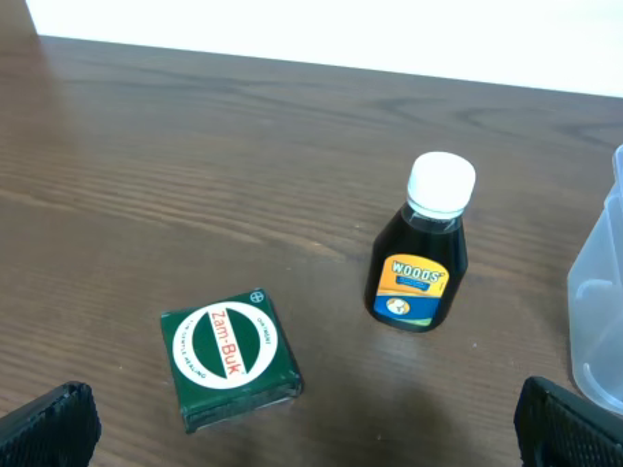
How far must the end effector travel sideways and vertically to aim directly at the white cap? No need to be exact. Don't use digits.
seventy-two millimetres to the right, ten millimetres up
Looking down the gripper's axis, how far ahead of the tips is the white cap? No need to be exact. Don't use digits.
one hundred thirty-nine millimetres
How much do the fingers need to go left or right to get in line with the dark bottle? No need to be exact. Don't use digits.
sixty-six millimetres to the right
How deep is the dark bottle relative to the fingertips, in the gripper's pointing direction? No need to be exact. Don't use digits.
one hundred forty-one millimetres
